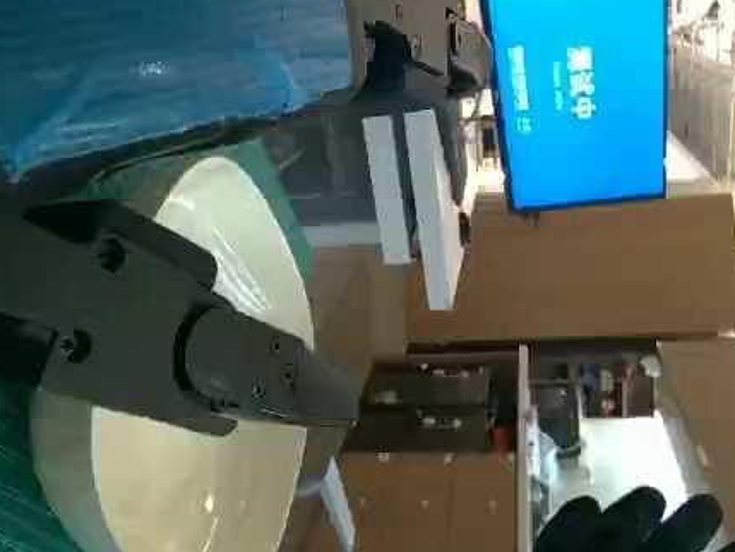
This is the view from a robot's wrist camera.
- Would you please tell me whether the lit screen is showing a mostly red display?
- No, it is mostly blue.
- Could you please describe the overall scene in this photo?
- The view is turned on its side and shows dark robotic parts near a large cream-coloured, rounded container on a green surface. A blue sheet-like material is at the upper left, and a screen with a bright blue display is at the upper right. Brown panels and a cluttered area can be seen in the background.
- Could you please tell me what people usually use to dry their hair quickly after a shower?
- A hair dryer.
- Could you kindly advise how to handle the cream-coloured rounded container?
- Grip it gently but securely by the rim and keep it level while moving it.
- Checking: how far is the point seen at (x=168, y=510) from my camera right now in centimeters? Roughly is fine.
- approximately 40 centimetres
